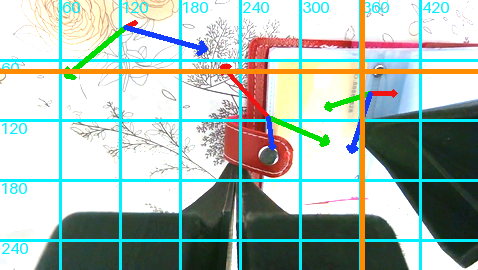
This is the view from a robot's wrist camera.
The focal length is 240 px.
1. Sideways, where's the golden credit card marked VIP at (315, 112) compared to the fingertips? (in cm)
right by 4.4 cm
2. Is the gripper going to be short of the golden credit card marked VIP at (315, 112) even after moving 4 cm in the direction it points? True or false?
false
